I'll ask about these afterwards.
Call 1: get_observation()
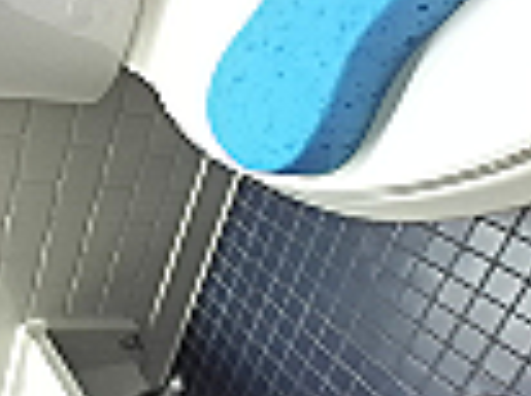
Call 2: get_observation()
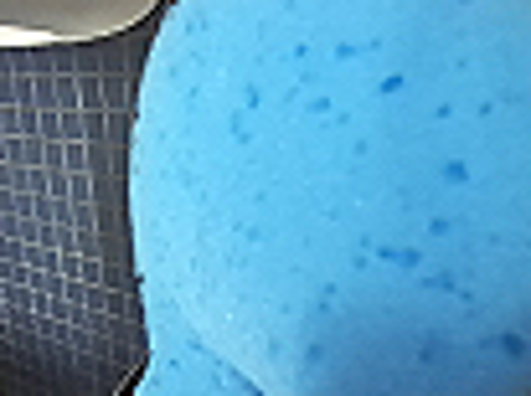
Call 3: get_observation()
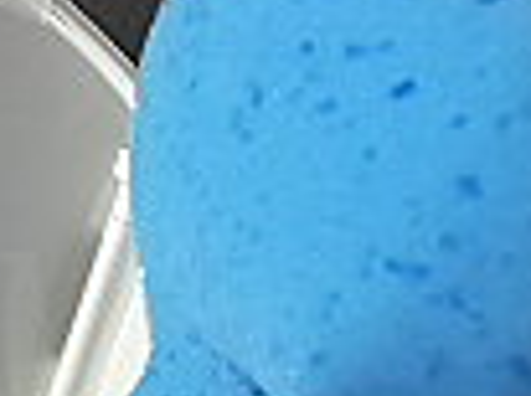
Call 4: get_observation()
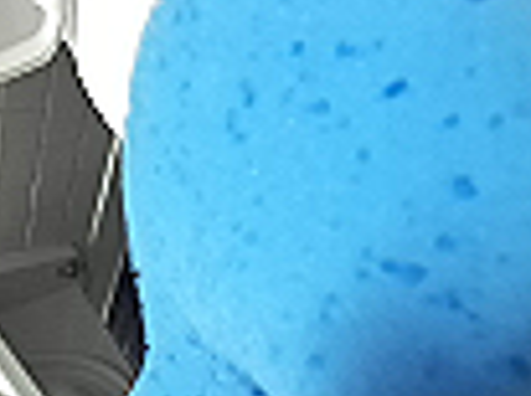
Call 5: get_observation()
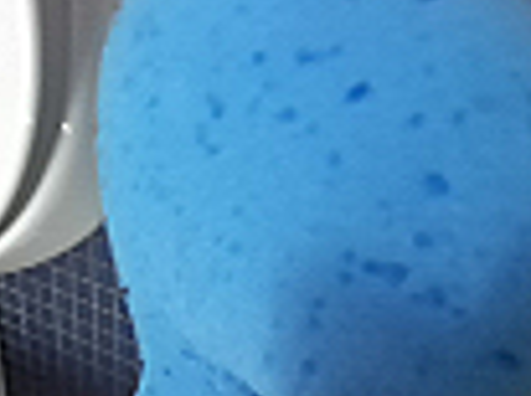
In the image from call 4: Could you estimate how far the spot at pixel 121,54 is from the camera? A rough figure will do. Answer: Around 30 centimetres
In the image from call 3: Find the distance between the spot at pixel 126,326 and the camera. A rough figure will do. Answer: Around 28 centimetres
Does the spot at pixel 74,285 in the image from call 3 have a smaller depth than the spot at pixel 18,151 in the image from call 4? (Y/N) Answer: Y
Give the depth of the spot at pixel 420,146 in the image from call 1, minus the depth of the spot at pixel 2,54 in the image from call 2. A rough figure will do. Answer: -44 centimetres
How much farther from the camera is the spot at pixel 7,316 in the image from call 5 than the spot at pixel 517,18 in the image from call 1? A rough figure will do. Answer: 70 centimetres
